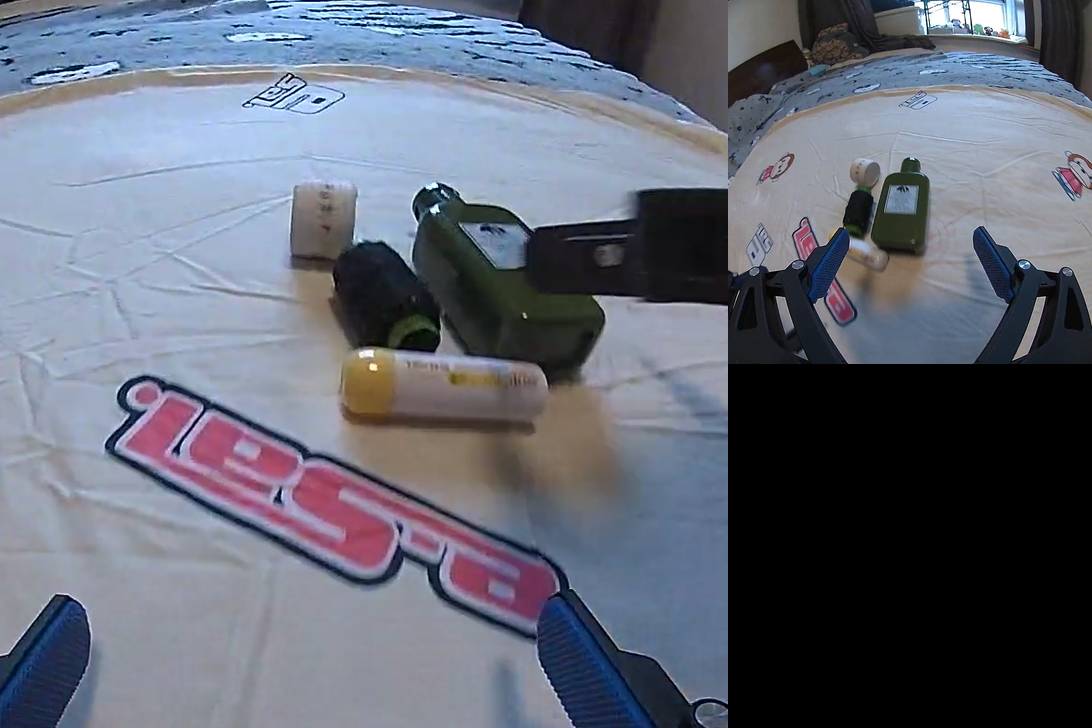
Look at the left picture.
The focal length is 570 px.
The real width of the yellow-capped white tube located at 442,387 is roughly 22 mm.
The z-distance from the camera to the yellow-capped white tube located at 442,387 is 171 mm.
